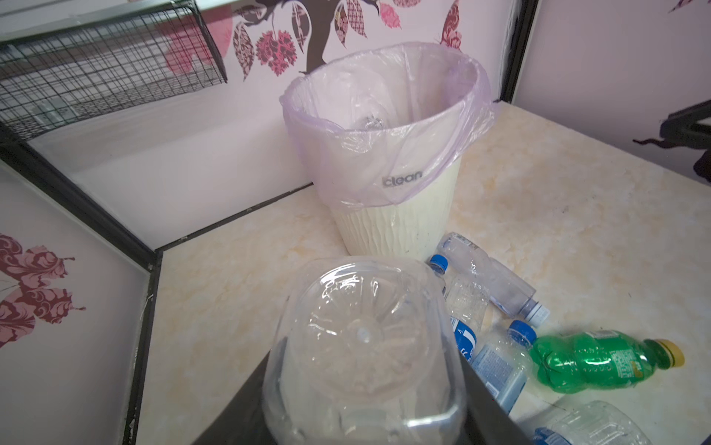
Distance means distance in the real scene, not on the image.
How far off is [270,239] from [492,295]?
47.1 centimetres

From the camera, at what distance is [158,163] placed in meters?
0.546

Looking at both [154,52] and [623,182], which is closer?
[154,52]

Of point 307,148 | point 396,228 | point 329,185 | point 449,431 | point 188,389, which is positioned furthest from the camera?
point 188,389

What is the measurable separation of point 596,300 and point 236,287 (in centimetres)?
64.4

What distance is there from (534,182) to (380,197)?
45.9cm

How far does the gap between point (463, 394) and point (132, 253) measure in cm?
77.9

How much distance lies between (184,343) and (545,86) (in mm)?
1120

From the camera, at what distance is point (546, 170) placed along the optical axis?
23.50 inches

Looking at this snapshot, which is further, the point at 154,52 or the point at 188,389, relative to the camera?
the point at 154,52

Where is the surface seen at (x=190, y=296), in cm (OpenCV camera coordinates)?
(-35.4, 16.6, 51.7)

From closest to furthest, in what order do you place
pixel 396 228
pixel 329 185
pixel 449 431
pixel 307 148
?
pixel 449 431 → pixel 307 148 → pixel 329 185 → pixel 396 228

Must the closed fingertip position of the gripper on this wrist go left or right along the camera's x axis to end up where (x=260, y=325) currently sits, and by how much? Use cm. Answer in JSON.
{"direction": "left", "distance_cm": 18.0}

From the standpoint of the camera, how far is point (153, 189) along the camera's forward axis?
22.40 inches

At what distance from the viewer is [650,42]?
549mm

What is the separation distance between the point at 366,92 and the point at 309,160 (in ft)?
0.734

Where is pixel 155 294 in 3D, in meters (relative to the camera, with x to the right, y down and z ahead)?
(-0.443, 0.169, 0.539)

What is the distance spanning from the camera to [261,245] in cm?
58.2

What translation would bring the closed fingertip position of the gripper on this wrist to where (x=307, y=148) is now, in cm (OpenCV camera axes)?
(-6.3, -12.4, 21.4)

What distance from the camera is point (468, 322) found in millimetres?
386

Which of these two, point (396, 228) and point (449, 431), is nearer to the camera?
point (449, 431)

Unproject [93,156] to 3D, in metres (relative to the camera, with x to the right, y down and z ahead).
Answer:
(-0.526, -0.101, 0.490)

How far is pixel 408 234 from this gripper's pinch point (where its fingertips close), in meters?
0.303

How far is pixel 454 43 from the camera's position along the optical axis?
0.718m

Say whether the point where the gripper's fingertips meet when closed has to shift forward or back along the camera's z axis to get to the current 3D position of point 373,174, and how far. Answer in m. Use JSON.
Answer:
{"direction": "forward", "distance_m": 0.191}

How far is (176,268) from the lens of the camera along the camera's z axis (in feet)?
1.884

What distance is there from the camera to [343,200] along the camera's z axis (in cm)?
33.5
